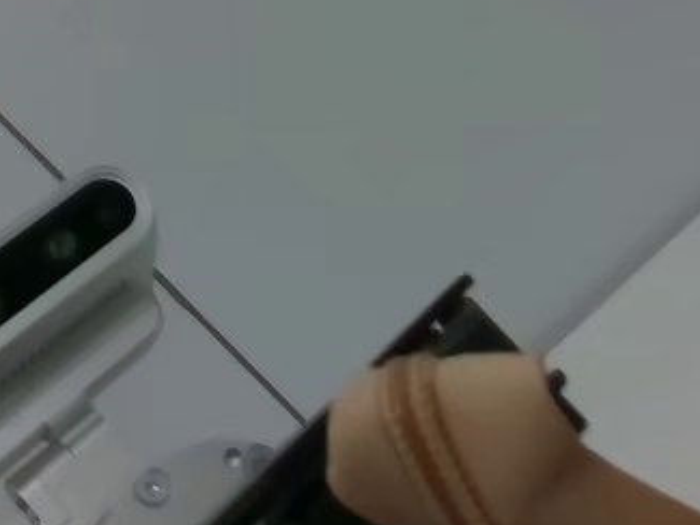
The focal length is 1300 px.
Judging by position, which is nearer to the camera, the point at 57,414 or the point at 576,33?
the point at 57,414

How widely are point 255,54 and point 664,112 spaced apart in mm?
250

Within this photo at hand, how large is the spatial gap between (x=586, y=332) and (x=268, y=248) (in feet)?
0.634

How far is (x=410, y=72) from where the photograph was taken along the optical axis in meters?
0.728

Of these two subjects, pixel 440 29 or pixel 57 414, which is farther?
pixel 440 29

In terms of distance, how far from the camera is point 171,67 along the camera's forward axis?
0.693 m

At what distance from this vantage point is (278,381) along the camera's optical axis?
759 mm

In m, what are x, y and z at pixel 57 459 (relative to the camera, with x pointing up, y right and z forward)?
(-0.050, -0.075, 0.337)

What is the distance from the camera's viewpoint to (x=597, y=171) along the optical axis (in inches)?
30.47

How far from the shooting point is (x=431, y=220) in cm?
75.6

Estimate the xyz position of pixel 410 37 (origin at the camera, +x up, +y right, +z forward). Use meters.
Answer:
(0.126, 0.034, 0.723)

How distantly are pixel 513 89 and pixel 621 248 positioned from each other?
123 millimetres

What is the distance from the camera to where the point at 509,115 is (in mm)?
751

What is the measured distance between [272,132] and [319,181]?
0.131ft

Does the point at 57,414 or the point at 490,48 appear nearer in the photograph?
the point at 57,414

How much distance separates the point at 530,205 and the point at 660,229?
8.6cm

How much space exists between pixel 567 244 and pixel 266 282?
7.24 inches

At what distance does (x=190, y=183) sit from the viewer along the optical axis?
2.339ft

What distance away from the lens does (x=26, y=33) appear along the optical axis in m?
0.668

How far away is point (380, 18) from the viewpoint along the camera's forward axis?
0.715 m

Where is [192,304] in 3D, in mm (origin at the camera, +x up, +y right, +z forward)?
(-24, -88, 734)
